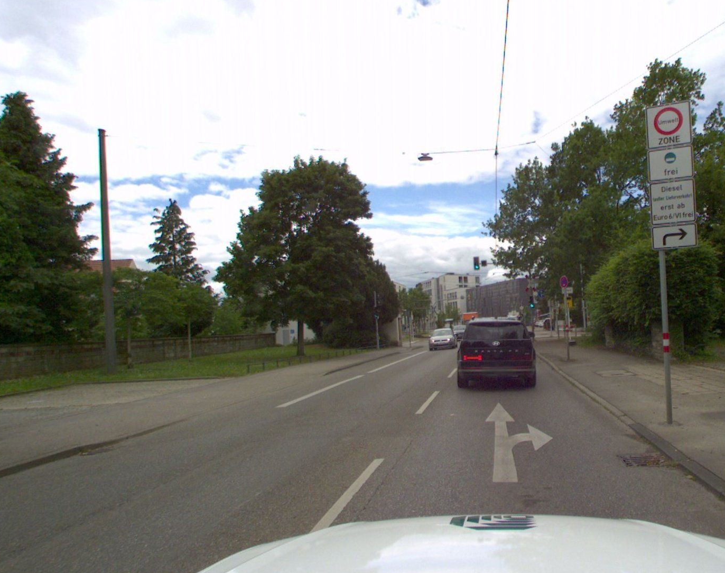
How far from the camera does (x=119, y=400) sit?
51.9 ft

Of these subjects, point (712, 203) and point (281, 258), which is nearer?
point (712, 203)

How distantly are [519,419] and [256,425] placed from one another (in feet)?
14.9

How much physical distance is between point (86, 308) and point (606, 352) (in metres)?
21.4

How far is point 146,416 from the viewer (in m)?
12.3

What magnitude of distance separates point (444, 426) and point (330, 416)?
2432 mm

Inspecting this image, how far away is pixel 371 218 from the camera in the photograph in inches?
1258

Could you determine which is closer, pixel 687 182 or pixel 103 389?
pixel 687 182

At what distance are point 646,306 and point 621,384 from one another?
4.97 m

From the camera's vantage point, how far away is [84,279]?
23.3 m

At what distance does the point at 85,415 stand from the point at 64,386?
28.3ft

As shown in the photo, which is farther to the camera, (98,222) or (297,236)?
(297,236)

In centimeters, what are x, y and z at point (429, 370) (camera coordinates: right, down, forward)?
(234, 280, 1716)

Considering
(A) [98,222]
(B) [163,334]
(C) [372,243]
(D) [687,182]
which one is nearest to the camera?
(D) [687,182]

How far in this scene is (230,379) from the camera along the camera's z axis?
20.1m

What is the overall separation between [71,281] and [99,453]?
709 inches

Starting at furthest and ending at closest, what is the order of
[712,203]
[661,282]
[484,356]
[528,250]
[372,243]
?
[372,243], [528,250], [712,203], [661,282], [484,356]

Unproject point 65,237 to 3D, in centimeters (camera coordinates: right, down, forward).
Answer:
(-1161, -186, 2476)

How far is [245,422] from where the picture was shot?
10007 mm

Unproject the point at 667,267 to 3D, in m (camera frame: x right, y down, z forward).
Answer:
(8.89, -0.60, 13.44)

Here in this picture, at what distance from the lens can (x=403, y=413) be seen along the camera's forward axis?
8.73 m

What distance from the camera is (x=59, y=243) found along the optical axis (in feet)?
82.3

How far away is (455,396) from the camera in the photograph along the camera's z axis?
1056 cm
